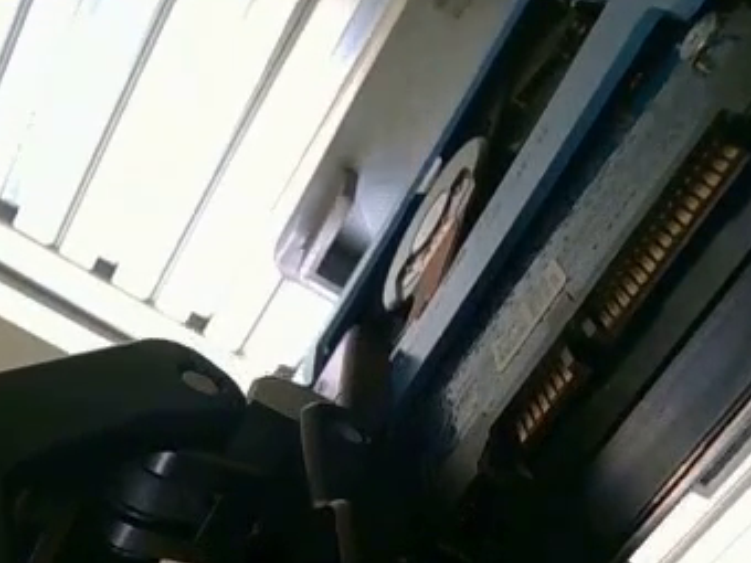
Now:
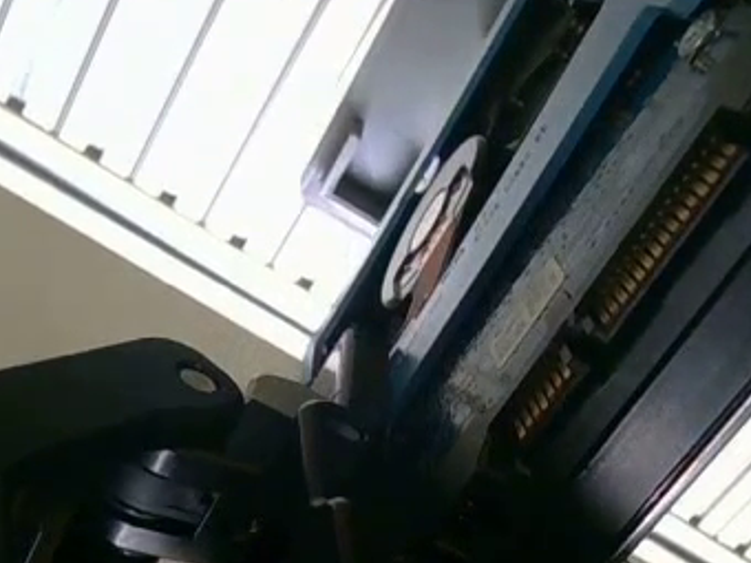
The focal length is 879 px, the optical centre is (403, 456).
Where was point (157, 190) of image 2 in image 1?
[91, 260]
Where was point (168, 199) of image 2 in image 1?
[107, 270]
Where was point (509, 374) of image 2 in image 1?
moved
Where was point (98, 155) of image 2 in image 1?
[13, 215]
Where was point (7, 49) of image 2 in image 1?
out of view
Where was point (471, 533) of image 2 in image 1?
moved
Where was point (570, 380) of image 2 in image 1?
moved
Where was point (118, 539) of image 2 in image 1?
on the gripper
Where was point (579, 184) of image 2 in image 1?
on the gripper
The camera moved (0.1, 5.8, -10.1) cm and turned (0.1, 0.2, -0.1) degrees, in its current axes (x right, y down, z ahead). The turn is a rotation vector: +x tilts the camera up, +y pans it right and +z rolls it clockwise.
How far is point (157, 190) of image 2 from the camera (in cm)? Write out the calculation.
Match in image 1: (91, 260)
Lens distortion: small
Without the rotation = (91, 260) rotated by (-0.1, -0.2, 0.1) degrees = (88, 261)
Disparity in y = 261 - 190 = 71 px
Pixels from centre = 261 - 456 = -195 px
Depth = (focal length * move down - pixels from centre * move ahead) / disparity = (879 * 5.8 - (-195) * (-10.1)) / 71 = (5098.2 - 1969.5) / 71 = 3128.7 / 71 = 44.1 cm
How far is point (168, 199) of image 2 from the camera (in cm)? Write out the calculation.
Match in image 1: (107, 270)
Lens distortion: small
Without the rotation = (107, 270) rotated by (-0.1, -0.2, 0.1) degrees = (104, 271)
Disparity in y = 271 - 199 = 72 px
Pixels from centre = 271 - 456 = -185 px
Depth = (focal length * move down - pixels from centre * move ahead) / disparity = (879 * 5.8 - (-185) * (-10.1)) / 72 = (5098.2 - 1868.5) / 72 = 3229.7 / 72 = 44.9 cm
